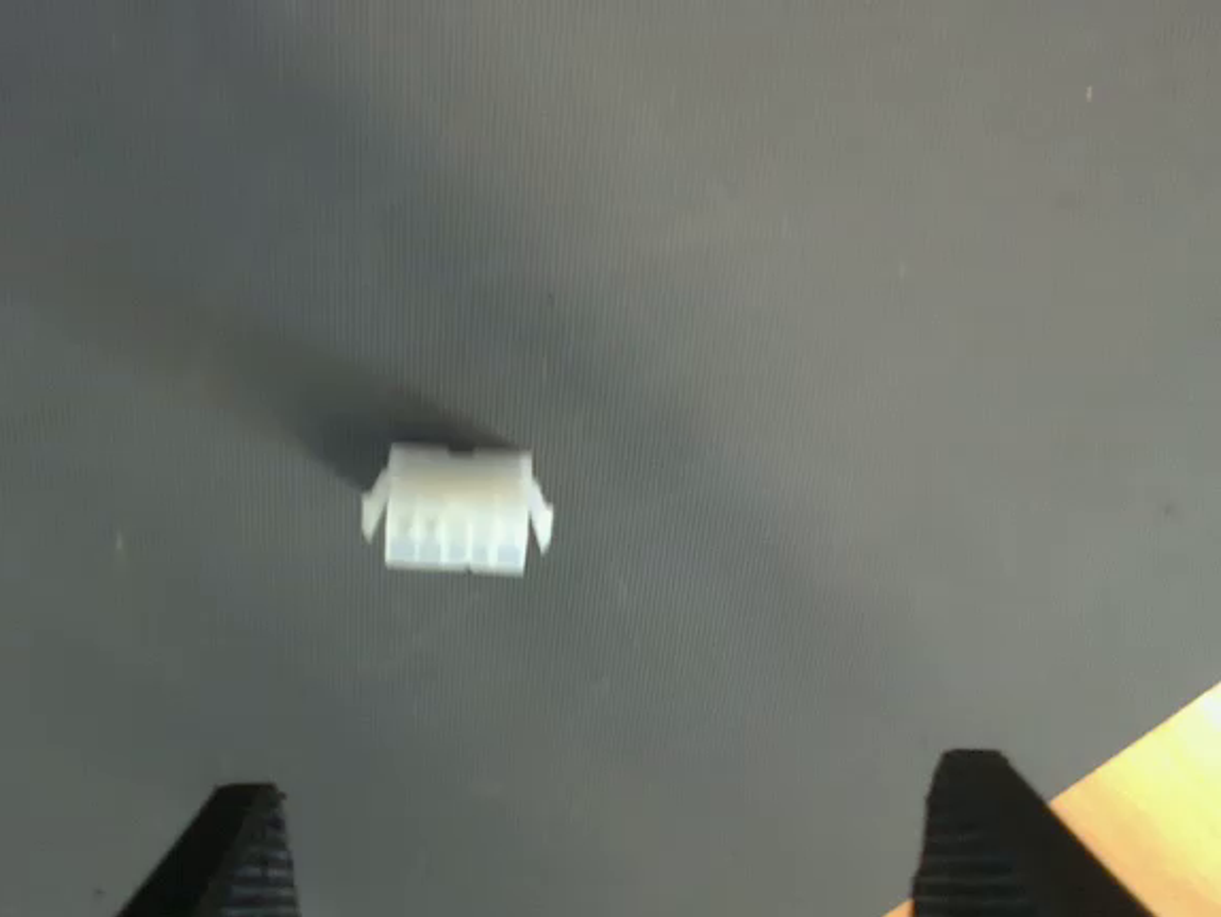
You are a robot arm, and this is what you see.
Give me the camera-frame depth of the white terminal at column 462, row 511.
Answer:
Maybe 8.0 inches.
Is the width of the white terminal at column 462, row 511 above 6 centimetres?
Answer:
No.
